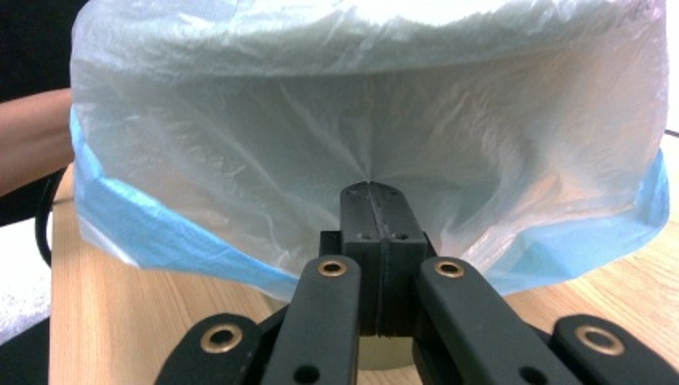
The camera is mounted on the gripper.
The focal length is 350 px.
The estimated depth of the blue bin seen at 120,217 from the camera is 0.120 meters.
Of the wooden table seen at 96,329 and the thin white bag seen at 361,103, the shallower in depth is the thin white bag.
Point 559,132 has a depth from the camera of 0.106 meters.
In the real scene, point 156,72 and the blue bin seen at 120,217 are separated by 0.056 meters, point to point.
